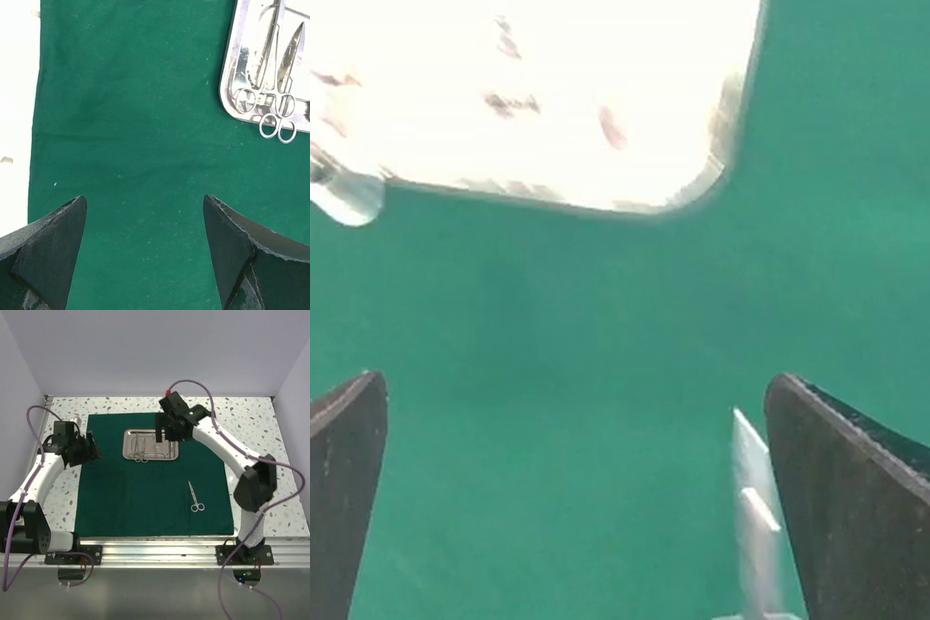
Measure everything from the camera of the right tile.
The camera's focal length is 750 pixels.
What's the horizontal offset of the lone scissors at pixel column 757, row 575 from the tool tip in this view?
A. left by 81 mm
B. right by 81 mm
B. right by 81 mm
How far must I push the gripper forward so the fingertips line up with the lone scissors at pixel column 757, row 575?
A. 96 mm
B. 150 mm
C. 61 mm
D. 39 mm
D. 39 mm
